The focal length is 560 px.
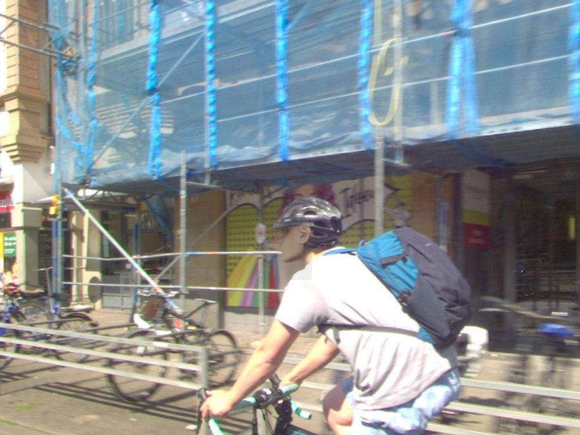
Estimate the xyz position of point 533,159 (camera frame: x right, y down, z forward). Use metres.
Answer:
(2.79, -0.64, 6.20)

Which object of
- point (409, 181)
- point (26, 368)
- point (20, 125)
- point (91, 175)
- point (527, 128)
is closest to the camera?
point (527, 128)

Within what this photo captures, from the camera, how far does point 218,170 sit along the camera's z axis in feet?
26.6

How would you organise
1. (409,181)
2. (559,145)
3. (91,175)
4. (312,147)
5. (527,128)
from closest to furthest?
(527,128)
(559,145)
(312,147)
(409,181)
(91,175)

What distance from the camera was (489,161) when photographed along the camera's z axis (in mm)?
6428

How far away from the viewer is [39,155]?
49.9 feet

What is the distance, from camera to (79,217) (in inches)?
631

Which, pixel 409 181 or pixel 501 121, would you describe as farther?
pixel 409 181

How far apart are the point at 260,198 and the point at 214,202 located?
102 centimetres

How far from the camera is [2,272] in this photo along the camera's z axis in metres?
16.1

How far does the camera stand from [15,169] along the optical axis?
15272 mm

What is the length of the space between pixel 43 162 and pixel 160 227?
12.1 feet

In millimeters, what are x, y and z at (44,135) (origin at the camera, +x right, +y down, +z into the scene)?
(-6149, -1946, 15349)

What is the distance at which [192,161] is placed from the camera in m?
8.31

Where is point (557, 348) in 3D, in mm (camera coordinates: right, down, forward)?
(1925, 903, 3787)

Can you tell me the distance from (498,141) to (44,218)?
13.0 meters

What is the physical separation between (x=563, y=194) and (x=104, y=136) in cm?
909

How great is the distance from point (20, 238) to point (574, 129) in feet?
45.0

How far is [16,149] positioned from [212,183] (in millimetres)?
8446

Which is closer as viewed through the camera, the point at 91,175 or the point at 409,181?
the point at 409,181

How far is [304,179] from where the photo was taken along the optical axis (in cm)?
852

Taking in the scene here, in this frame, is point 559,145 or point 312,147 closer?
point 559,145

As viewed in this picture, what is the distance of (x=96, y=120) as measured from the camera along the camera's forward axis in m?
10.0
